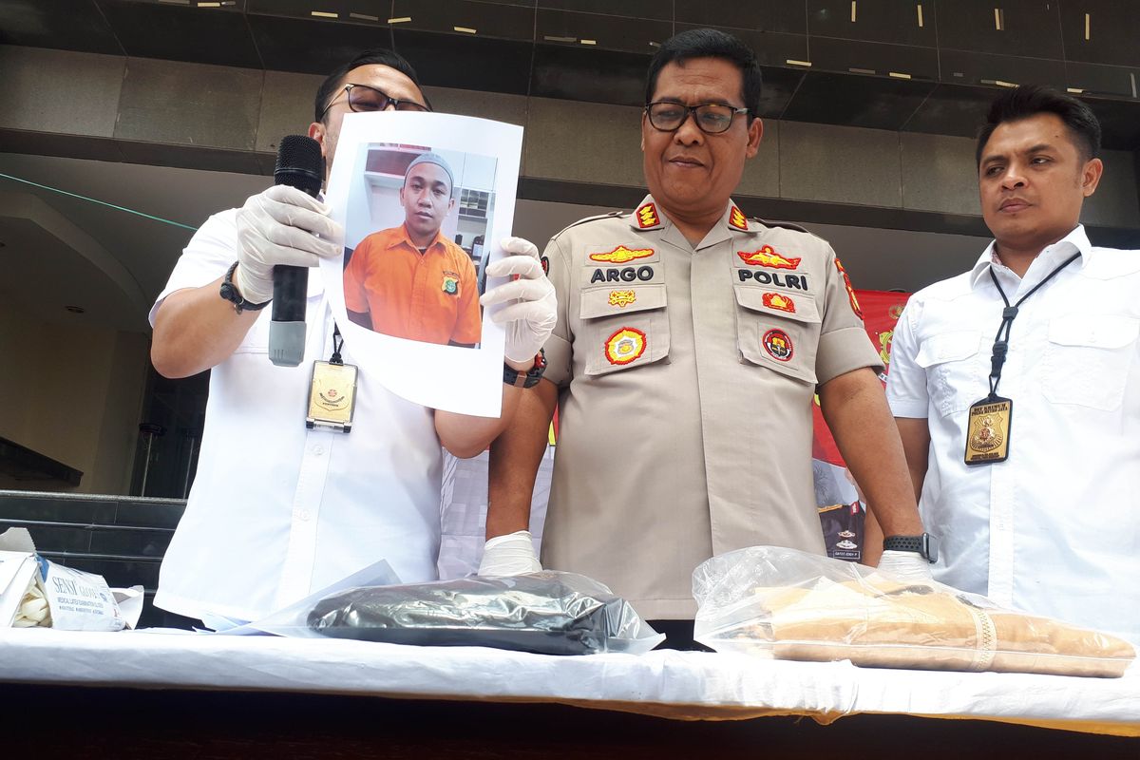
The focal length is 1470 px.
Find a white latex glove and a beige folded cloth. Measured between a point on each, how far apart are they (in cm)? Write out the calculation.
White latex glove: at (523, 301), depth: about 176.5 cm
Beige folded cloth: at (924, 630), depth: about 135.2 cm
Difference in the image plane: about 50.1 cm
Depth difference = 176.5 - 135.2 = 41.3 cm
Distance = sqrt(difference in the image plane^2 + depth difference^2) = sqrt(50.1^2 + 41.3^2) = 64.9 cm
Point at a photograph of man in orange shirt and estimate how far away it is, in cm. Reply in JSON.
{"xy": [417, 267], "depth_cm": 161.9}
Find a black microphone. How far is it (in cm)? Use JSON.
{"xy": [294, 278], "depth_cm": 161.2}
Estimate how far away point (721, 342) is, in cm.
220.7
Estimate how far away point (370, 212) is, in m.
1.61
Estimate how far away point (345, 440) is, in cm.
200.7
